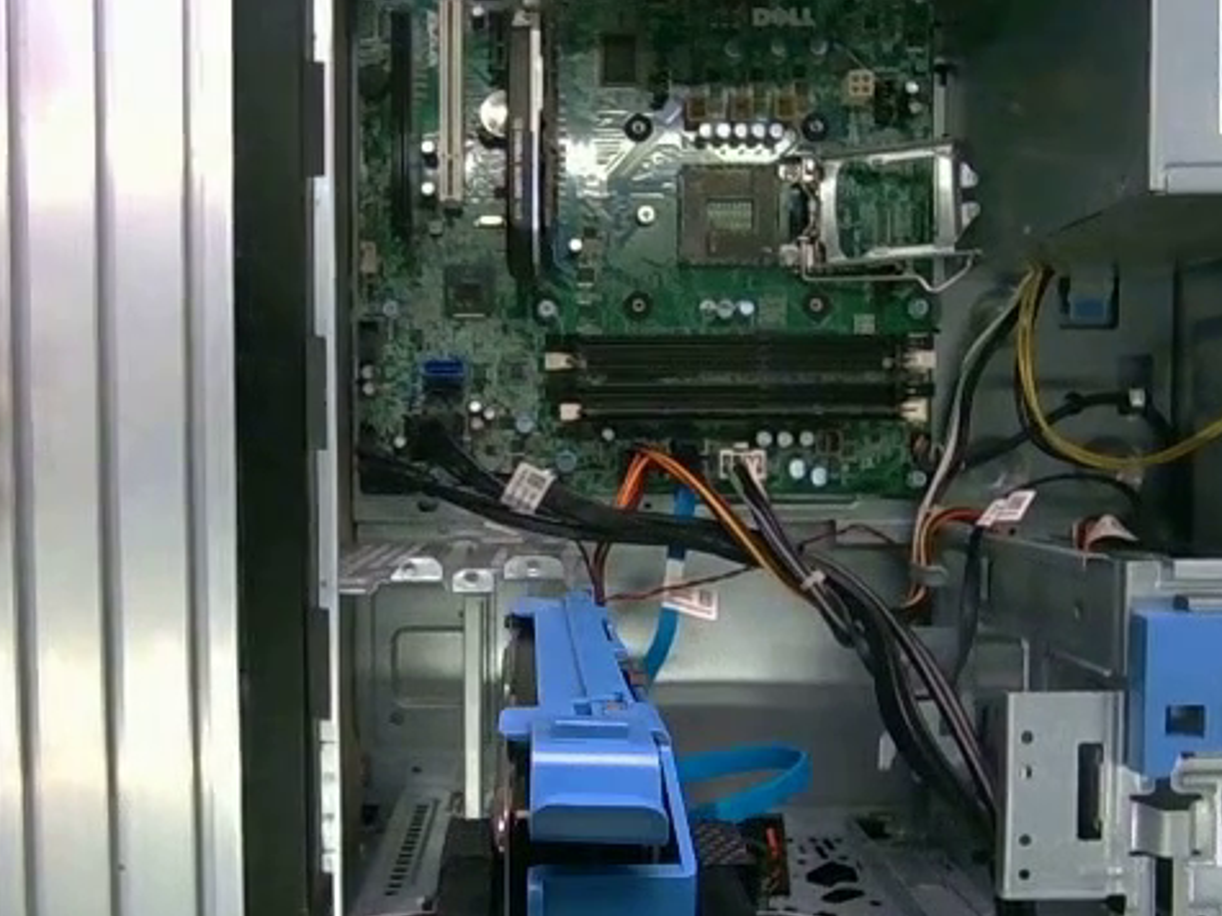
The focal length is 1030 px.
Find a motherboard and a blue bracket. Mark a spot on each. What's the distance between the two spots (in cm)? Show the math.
Motherboard: at (654, 191), depth ≈ 43.0 cm
Blue bracket: at (613, 899), depth ≈ 12.4 cm
Difference across the image ≈ 17.7 cm
Depth difference = 43.0 - 12.4 = 30.6 cm
Total distance = sqrt(difference across the image^2 + depth difference^2) = sqrt(17.7^2 + 30.6^2) = 35.4 cm
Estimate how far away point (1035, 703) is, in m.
0.290
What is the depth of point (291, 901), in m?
0.284
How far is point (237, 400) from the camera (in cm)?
28.1
